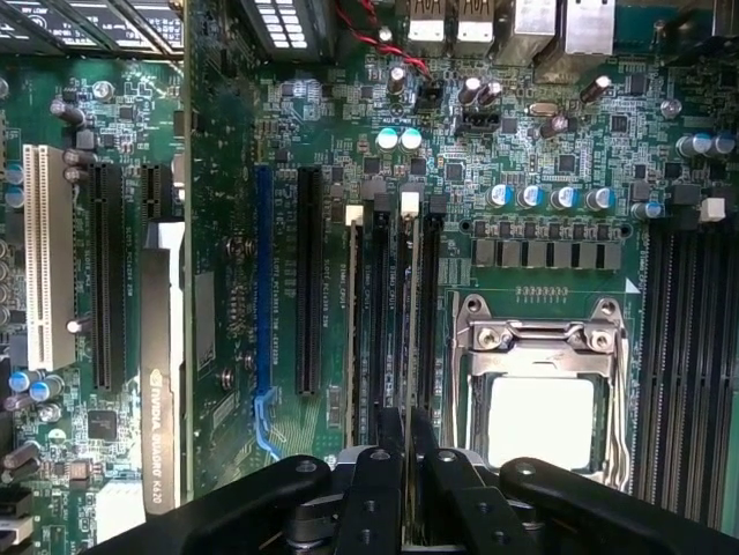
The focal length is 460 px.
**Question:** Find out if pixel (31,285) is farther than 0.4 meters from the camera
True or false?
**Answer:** false

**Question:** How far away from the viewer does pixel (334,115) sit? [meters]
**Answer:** approximately 0.182 meters

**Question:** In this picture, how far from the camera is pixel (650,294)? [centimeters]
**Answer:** approximately 18.8 centimeters

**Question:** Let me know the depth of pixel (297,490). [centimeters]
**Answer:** approximately 9.3 centimeters

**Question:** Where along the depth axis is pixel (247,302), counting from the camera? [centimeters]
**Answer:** approximately 16.4 centimeters

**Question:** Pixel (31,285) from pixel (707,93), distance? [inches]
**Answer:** approximately 10.9 inches

